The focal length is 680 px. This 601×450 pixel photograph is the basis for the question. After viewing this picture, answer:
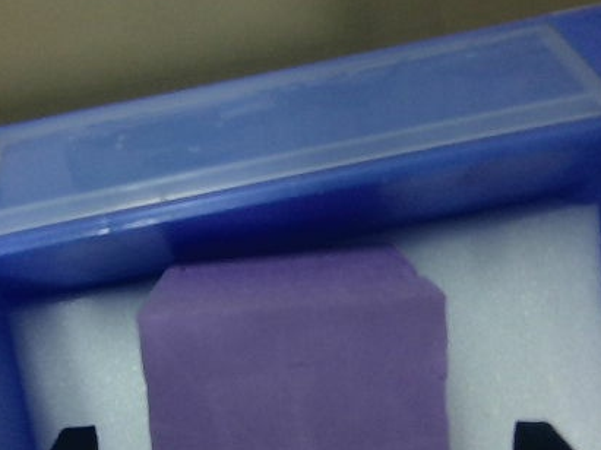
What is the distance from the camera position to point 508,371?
203 millimetres

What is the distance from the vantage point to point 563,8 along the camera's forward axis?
22.0 cm

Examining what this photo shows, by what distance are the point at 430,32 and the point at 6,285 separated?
5.99 inches

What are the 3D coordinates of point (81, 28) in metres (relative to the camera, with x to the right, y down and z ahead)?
(-0.072, -0.064, 0.215)

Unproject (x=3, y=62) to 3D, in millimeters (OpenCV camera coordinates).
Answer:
(-98, -54, 215)

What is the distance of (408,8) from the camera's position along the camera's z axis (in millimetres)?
219

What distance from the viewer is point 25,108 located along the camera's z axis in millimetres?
218

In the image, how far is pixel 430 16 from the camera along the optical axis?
21.9 centimetres

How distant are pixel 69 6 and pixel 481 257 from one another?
0.499ft

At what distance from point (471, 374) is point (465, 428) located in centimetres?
1.6

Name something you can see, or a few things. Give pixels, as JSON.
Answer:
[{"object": "purple block", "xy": [297, 409]}]

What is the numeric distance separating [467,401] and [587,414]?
3.6 centimetres

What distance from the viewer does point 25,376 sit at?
0.20m

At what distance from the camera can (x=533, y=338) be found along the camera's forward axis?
20.2 centimetres

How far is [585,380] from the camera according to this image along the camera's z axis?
0.21 meters

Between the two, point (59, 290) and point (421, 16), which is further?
point (421, 16)
